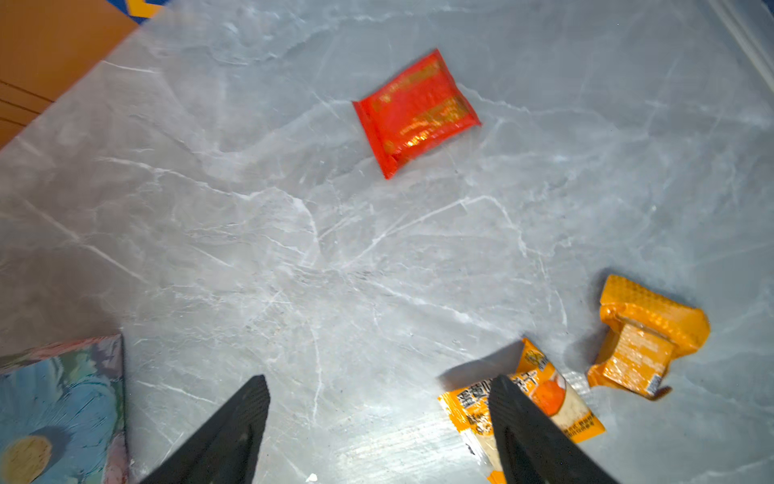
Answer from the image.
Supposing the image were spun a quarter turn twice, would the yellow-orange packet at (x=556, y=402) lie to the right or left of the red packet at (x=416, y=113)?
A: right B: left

B

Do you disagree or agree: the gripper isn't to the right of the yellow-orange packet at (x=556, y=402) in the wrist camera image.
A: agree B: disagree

A

